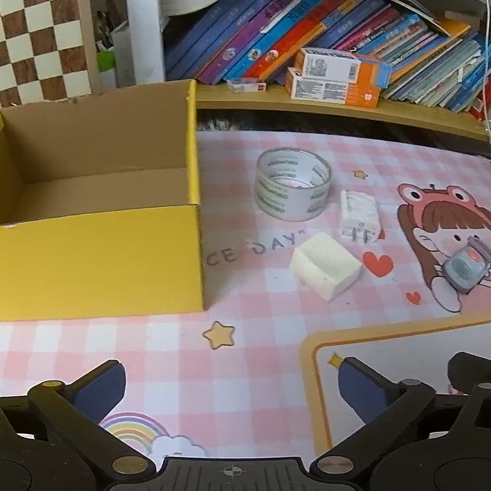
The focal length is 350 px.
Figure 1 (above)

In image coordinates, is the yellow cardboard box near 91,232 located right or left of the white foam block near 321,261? left
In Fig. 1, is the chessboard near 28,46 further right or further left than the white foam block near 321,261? left
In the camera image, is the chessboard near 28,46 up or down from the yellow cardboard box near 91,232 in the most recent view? up
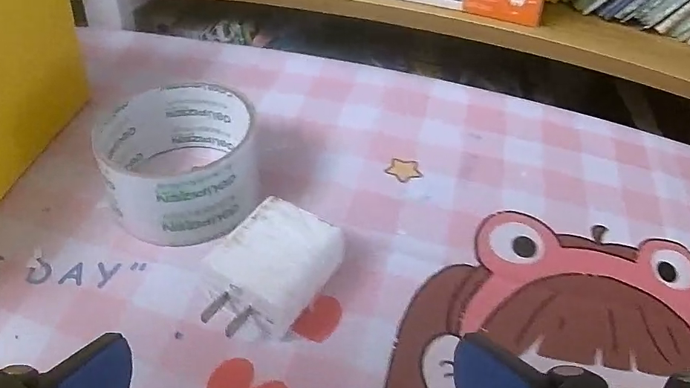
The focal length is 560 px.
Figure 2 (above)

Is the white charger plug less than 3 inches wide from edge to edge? yes
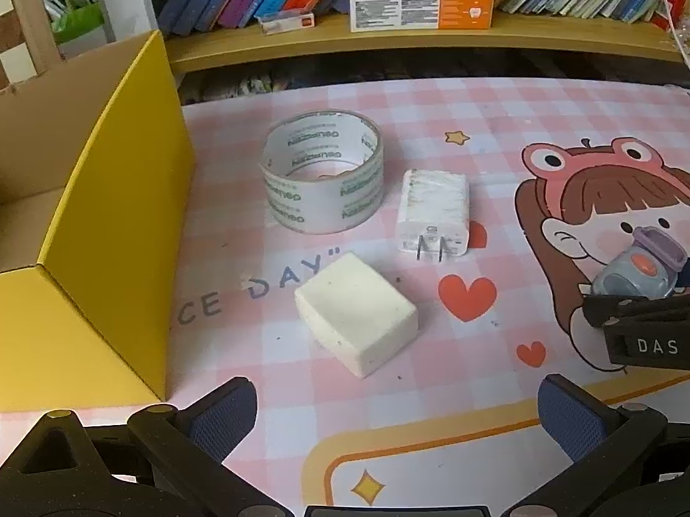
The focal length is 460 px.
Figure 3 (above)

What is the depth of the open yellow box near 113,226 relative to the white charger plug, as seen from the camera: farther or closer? closer
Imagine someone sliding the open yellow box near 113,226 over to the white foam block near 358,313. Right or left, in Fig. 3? right
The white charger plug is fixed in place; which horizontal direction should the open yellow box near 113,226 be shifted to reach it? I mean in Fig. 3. right
